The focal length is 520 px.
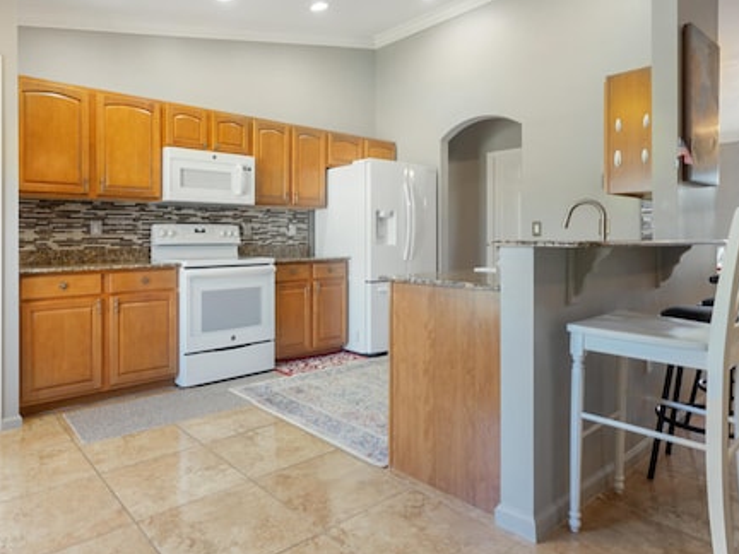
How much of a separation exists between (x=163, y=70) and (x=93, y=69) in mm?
539

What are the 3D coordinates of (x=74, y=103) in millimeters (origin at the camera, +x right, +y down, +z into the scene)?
(-1948, -1144, 3239)

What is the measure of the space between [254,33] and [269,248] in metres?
1.95

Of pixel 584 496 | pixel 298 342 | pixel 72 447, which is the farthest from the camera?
pixel 298 342

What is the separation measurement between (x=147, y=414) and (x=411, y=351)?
70.6 inches

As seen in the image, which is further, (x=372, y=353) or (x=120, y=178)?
(x=372, y=353)

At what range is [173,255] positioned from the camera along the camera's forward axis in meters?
3.96

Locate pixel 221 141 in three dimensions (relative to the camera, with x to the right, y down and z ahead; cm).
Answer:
(-119, -109, 400)

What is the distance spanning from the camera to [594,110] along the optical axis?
365 cm

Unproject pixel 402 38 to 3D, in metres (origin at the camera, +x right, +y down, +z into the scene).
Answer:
(0.31, -2.34, 4.97)

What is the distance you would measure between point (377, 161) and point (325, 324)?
1.48 meters

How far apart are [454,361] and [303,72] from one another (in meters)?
3.74

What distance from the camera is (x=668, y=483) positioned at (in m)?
2.32

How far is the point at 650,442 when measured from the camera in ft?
8.65

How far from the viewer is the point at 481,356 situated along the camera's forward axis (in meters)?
1.99

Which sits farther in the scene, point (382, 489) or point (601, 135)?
point (601, 135)

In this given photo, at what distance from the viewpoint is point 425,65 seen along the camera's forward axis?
4802 millimetres

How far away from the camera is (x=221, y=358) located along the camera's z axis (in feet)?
12.3

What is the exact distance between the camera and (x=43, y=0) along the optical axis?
3.40 meters

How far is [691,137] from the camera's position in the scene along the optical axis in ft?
8.95

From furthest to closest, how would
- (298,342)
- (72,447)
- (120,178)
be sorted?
(298,342) → (120,178) → (72,447)

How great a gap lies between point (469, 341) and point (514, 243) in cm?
46
